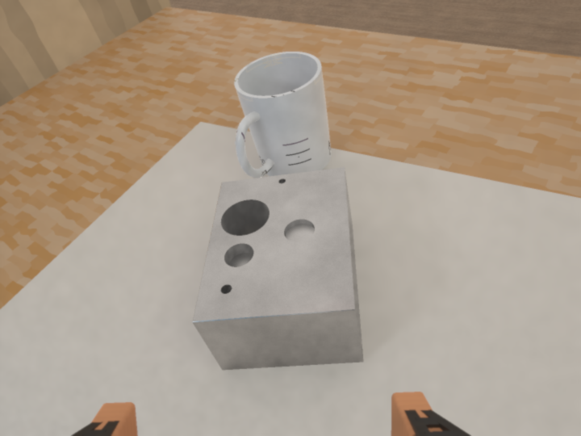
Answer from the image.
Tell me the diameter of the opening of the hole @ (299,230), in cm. 2.6 centimetres
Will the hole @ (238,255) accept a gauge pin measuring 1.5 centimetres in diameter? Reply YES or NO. YES
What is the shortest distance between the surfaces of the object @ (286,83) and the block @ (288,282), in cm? 4.6 centimetres
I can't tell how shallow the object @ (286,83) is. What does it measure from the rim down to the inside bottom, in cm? 11.3 centimetres
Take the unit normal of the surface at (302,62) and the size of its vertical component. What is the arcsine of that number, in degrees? 1°
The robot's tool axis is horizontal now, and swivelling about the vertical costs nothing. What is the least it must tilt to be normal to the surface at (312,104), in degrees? 2°
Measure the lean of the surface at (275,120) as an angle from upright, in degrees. 2°
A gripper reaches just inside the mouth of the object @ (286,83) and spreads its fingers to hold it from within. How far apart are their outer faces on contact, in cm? 8.8 centimetres
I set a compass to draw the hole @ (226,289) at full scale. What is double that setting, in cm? 0.9 centimetres
